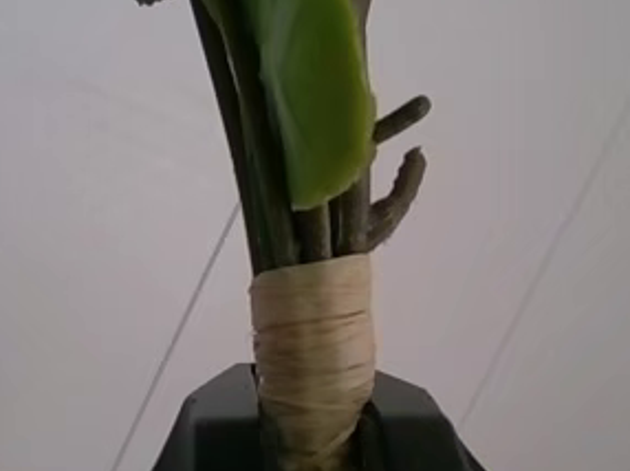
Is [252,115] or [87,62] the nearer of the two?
[252,115]

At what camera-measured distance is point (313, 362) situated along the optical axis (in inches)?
3.07

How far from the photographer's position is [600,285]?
0.878m

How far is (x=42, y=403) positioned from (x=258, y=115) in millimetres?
553

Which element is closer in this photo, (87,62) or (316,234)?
(316,234)

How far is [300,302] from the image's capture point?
3.02 inches

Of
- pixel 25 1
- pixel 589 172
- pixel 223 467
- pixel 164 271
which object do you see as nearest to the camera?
pixel 223 467

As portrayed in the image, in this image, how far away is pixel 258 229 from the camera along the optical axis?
0.259 ft

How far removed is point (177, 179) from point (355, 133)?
1.757ft

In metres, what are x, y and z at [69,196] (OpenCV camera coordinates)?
(-0.157, -0.025, 0.547)

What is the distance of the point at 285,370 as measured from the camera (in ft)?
0.258

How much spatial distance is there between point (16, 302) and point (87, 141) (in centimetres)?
11.4

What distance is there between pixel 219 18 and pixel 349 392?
36 mm

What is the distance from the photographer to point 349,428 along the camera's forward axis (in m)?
0.079

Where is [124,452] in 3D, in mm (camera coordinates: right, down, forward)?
(-148, 169, 650)

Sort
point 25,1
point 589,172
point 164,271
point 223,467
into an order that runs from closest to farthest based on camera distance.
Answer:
point 223,467, point 25,1, point 164,271, point 589,172

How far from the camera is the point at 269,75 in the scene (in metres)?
0.077

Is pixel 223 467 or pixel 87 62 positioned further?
pixel 87 62

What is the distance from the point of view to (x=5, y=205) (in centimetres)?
52.0

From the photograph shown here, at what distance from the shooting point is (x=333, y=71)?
0.244 ft

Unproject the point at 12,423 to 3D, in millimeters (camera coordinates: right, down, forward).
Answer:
(-209, 130, 570)

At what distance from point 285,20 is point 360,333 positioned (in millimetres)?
28
